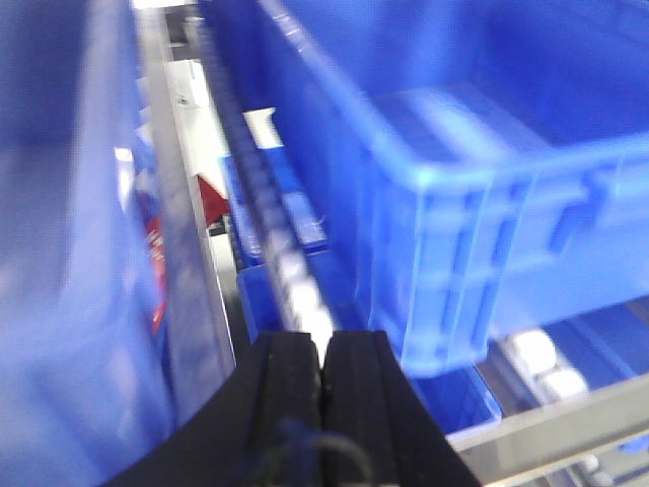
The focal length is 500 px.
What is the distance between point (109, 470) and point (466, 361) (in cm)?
22.6

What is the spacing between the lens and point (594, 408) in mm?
327

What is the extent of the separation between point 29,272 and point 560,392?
40.4 cm

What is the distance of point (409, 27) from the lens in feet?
2.043

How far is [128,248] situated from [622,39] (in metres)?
0.491

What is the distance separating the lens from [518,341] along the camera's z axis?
369 millimetres

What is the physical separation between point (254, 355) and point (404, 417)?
0.032m

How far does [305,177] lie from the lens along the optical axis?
0.482 metres

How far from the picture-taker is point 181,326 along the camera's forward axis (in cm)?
33.2

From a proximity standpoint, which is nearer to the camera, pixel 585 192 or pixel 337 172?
pixel 585 192

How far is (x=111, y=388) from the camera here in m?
0.188

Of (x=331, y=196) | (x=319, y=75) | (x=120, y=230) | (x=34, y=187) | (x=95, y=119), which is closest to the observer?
(x=120, y=230)

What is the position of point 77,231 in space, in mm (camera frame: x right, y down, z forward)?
(-87, 4, 187)

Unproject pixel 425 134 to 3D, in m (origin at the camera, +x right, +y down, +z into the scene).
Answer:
(0.138, -0.106, 0.615)

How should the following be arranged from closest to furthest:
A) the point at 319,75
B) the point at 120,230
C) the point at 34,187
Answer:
the point at 120,230 < the point at 319,75 < the point at 34,187

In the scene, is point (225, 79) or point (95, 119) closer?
point (95, 119)

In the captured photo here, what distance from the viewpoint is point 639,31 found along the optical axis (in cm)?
45.9

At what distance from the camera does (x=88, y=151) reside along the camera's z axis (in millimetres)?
226

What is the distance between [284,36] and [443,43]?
333 mm

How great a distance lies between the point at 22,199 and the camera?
0.470 meters

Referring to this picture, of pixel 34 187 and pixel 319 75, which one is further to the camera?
pixel 34 187

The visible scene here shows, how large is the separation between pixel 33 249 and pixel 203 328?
19.3 centimetres

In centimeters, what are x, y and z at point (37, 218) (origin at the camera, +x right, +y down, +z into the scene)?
(-24.5, -0.2, 45.1)
